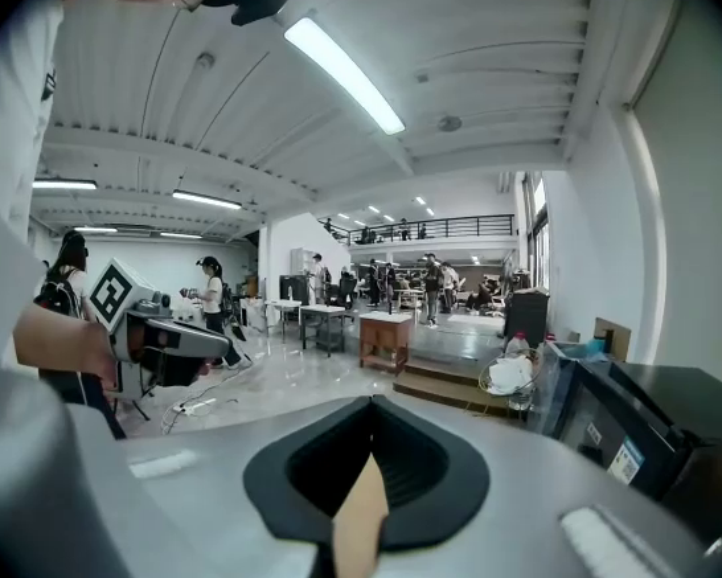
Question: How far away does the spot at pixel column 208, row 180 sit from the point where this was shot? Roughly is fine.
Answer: 265 cm

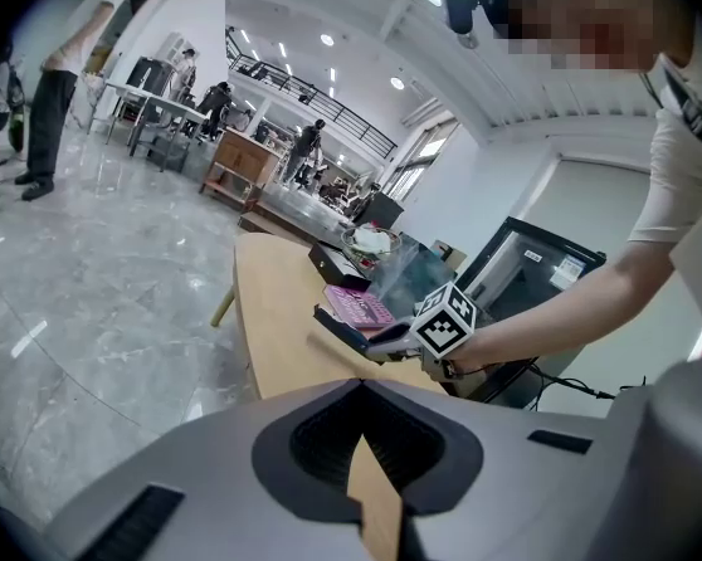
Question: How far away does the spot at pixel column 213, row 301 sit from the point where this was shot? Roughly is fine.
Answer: 84 cm

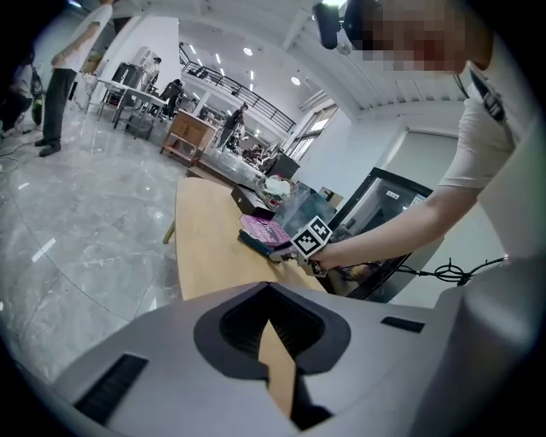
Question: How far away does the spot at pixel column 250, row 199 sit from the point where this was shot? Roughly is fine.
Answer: 63 cm

